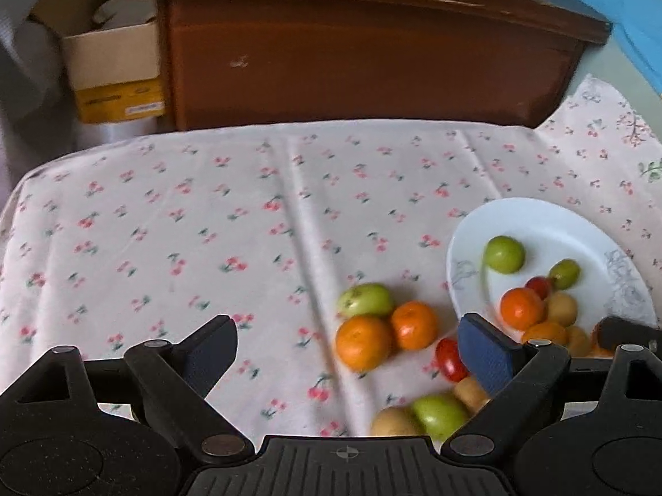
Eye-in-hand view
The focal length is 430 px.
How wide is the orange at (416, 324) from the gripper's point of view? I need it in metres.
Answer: Just about 0.030 m.
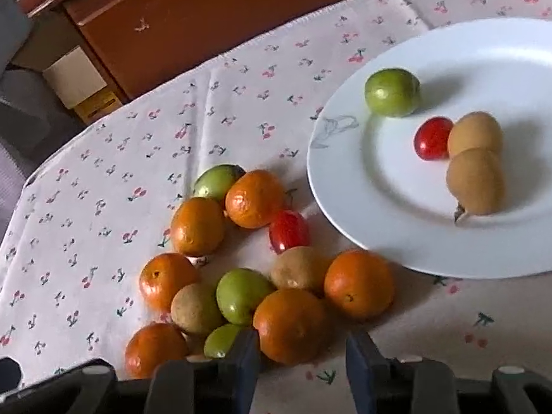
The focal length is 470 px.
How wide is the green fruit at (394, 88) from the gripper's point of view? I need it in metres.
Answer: Just about 0.032 m.
